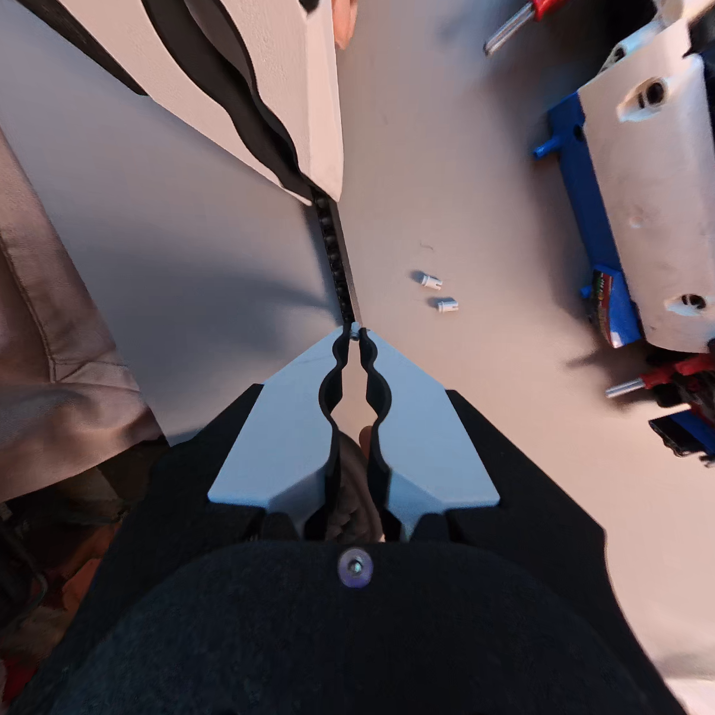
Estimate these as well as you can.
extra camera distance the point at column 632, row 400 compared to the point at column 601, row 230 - 0.044 meters
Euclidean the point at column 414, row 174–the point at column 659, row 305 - 0.108 meters
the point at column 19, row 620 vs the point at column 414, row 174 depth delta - 1.241 meters
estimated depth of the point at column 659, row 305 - 0.108 meters
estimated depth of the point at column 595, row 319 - 0.138 meters
